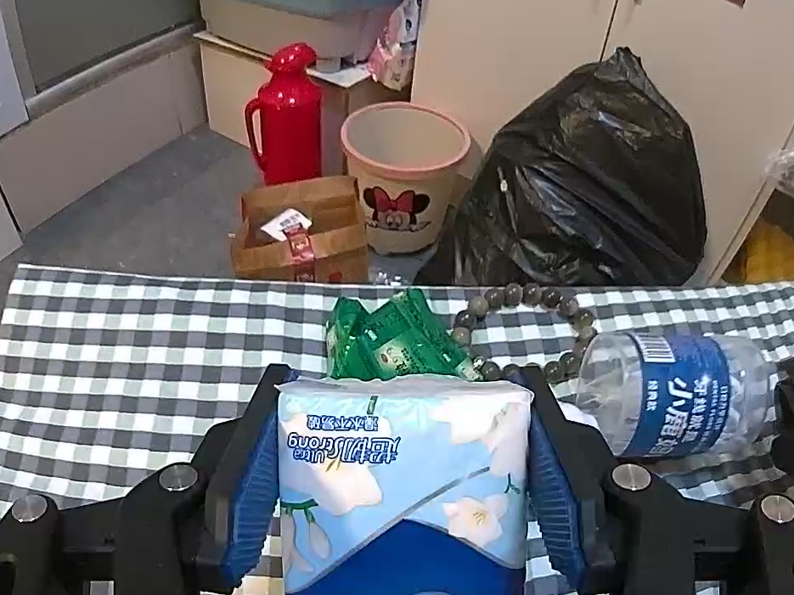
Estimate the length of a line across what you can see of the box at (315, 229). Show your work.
Actual size ≈ 17.7 cm
Opposite edges: (239, 229), (364, 229)
Apparent size = 364 − 239 = 125 px
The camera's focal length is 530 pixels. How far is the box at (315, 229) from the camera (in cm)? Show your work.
Distance = focal length × actual size / apparent size = 530 × 17.7 / 125 = 75.0 cm
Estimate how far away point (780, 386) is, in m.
0.197
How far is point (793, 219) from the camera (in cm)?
95.6
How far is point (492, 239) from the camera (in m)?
0.805
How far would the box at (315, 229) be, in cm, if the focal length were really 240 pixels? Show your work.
Distance = focal length × actual size / apparent size = 240 × 17.7 / 125 = 34.0 cm
